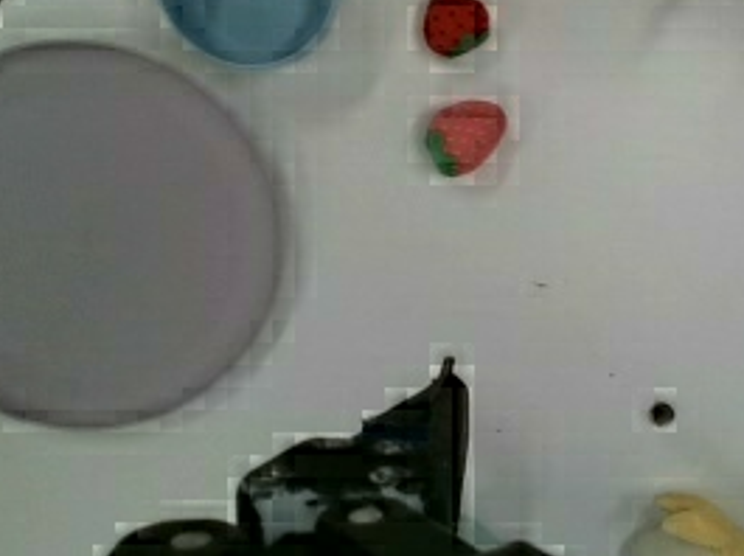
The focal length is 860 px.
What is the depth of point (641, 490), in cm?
57.6
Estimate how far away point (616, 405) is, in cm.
58.1
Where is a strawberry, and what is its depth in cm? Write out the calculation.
Pixel: (459, 15)
Edges: (425, 25), (489, 25)
Size in pixels = 489 - 425 = 64 px
Actual size ≈ 4.3 cm
Depth = focal length * actual size / size in pixels = 860 * 4.3 / 64 = 57.8 cm
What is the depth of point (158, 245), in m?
0.553
